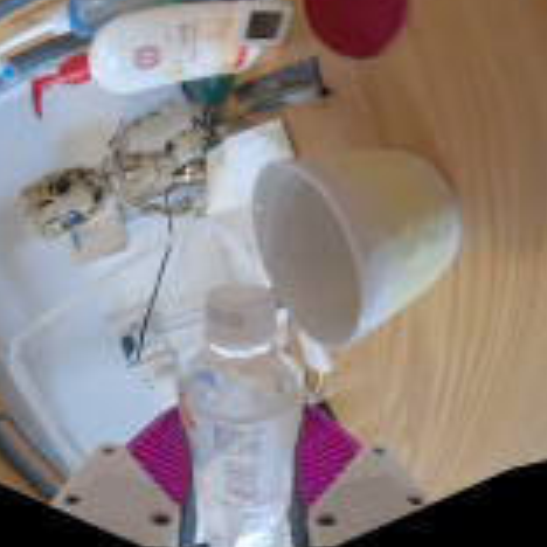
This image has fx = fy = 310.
Calculate the distance from pixel 184,468 to the white board at 5,170. (in centimetres) 46.4 centimetres.
Calculate the distance from pixel 310,212 to the white cup at 362,233. (in centimetres) 6.7 centimetres.
Calculate the distance from pixel 113,50 to pixel 292,341. (in centimetres) 39.5 centimetres.
Calculate the distance from pixel 19,359 to pixel 92,194. (in centimetres) 28.8 centimetres.
